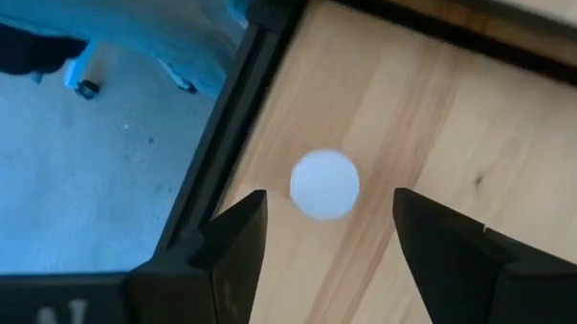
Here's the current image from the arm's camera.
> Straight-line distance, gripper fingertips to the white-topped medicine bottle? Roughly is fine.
Roughly 1 cm.
